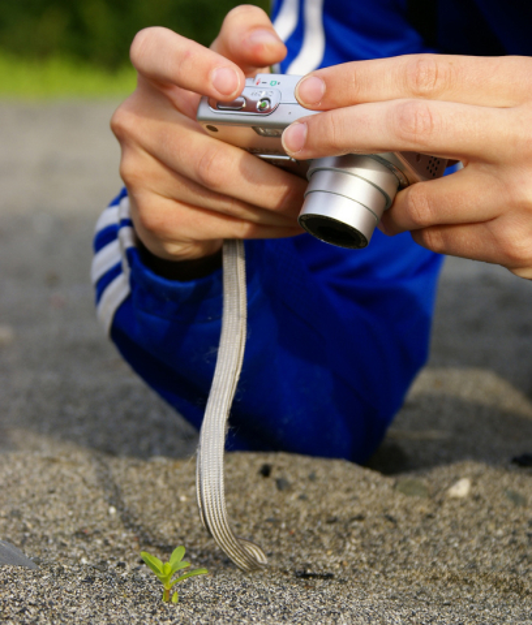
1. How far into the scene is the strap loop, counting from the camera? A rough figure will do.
413 millimeters
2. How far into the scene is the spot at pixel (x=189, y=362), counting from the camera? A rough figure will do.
495 millimeters
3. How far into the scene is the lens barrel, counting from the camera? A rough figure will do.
378 millimeters
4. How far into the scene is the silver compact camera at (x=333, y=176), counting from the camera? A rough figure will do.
383 millimeters
